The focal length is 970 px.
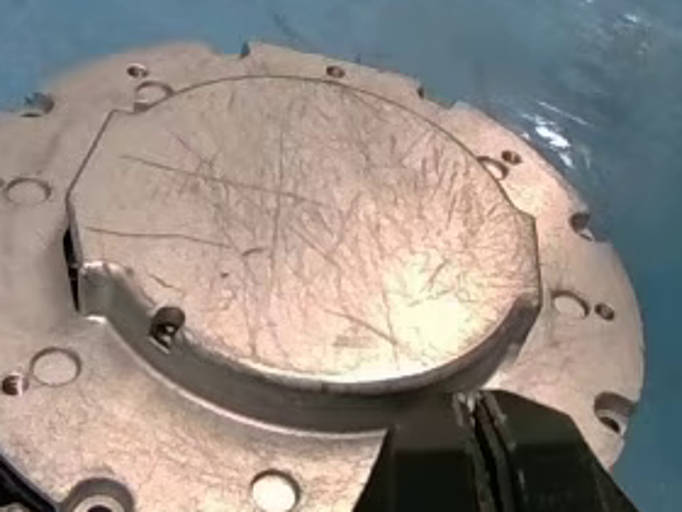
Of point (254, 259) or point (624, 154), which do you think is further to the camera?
point (624, 154)

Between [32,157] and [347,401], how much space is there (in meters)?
0.051

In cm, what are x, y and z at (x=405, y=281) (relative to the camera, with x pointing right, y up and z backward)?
(0.8, -0.3, -11.5)

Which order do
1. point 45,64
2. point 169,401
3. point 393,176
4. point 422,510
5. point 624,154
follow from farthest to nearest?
point 624,154 → point 45,64 → point 393,176 → point 169,401 → point 422,510

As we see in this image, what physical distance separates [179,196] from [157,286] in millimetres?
14

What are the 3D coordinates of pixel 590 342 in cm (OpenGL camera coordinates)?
(3.2, -1.1, -12.1)

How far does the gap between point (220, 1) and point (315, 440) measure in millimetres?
151

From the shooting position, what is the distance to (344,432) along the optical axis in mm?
106

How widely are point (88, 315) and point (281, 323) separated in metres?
0.022

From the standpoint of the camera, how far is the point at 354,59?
0.748ft

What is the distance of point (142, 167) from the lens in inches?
4.70

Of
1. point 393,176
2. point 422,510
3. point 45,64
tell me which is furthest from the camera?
point 45,64

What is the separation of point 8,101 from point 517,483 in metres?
0.146

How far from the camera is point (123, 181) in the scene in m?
0.117

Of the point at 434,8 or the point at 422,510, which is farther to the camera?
the point at 434,8

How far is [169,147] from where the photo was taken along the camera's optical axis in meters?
0.122

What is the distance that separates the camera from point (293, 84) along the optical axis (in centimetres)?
13.6

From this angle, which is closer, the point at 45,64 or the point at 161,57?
the point at 161,57

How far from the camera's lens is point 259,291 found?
11.0 cm

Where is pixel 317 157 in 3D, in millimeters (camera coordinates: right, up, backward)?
(-3, 13, -126)

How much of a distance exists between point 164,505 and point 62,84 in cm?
6.3

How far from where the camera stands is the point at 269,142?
12.7 cm

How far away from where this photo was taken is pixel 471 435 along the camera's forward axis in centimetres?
9.2
